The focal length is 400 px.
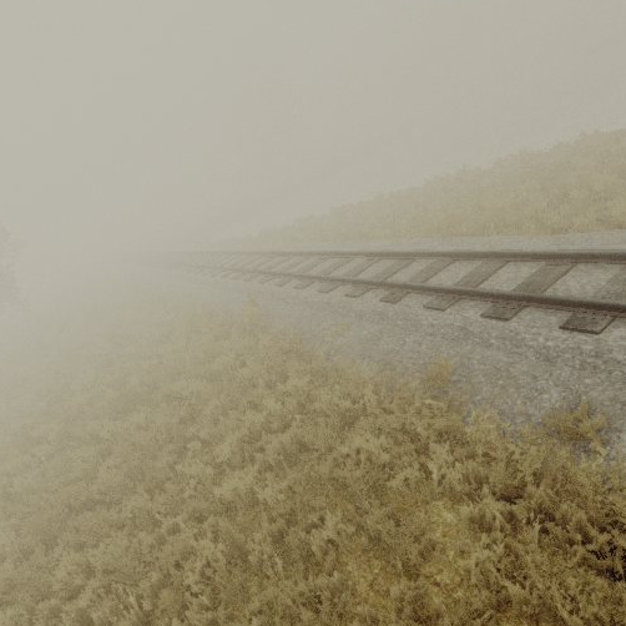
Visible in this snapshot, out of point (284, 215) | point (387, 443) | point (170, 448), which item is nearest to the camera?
point (387, 443)

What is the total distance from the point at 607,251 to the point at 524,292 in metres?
1.58

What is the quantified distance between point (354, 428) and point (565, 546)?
2.75 meters

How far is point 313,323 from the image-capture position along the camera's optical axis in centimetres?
932

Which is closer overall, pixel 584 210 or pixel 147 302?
pixel 584 210

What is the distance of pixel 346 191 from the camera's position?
113ft

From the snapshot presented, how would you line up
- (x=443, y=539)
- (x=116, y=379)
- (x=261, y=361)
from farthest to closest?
(x=116, y=379)
(x=261, y=361)
(x=443, y=539)

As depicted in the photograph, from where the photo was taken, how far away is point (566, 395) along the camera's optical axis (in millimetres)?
4710

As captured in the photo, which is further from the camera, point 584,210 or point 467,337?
point 584,210

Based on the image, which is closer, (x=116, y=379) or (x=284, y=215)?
(x=116, y=379)

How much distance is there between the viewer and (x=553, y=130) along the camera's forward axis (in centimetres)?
2485

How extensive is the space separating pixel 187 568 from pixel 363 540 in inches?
85.2

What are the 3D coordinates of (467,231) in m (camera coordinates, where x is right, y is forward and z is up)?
(4.38, 11.75, 2.28)

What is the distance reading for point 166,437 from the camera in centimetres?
720

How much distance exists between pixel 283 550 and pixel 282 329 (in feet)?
19.1

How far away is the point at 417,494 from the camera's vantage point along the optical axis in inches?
189

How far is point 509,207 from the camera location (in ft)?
36.6

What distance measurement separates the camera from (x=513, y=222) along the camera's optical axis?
1079cm
